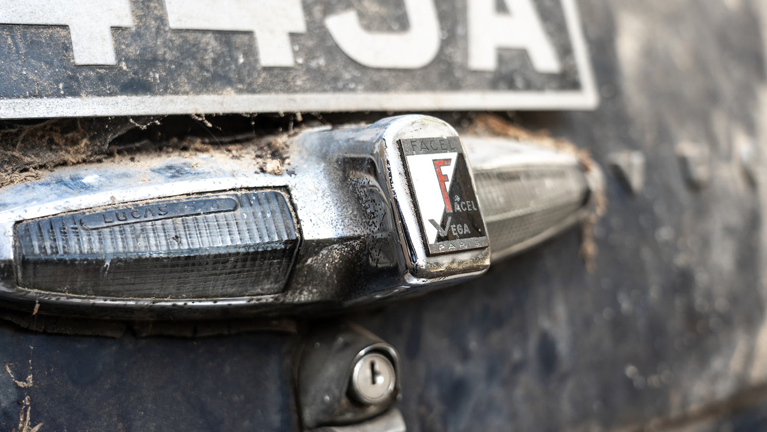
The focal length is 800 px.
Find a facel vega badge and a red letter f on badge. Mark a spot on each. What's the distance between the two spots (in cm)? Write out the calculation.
Facel vega badge: at (444, 195), depth: about 25.0 cm
Red letter f on badge: at (443, 181), depth: about 25.2 cm
Offset across the image: about 0.5 cm
Depth offset = 25.2 - 25.0 = 0.2 cm
Straight-line distance = sqrt(offset across the image^2 + depth offset^2) = sqrt(0.5^2 + 0.2^2) = 0.5 cm
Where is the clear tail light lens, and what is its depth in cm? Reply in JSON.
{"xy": [163, 248], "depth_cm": 24.2}
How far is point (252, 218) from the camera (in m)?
0.254
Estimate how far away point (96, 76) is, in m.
0.265
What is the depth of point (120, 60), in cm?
26.8
